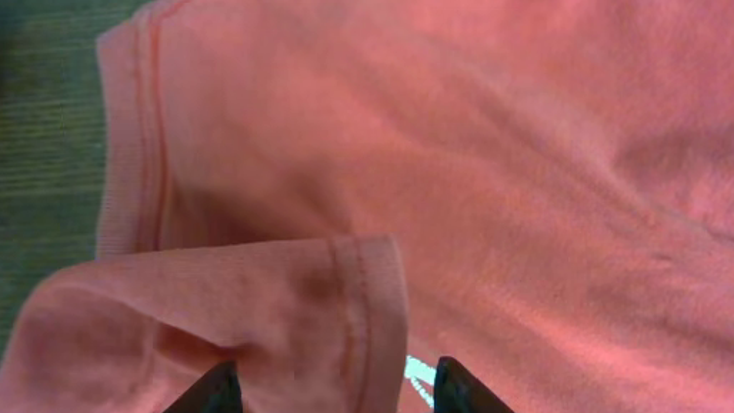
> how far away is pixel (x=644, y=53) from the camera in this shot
approximately 14.1 cm
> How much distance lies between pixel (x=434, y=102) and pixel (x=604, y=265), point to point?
approximately 6.6 cm
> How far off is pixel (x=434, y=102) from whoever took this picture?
approximately 13.7 cm
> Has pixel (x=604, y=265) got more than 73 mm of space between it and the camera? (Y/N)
Y
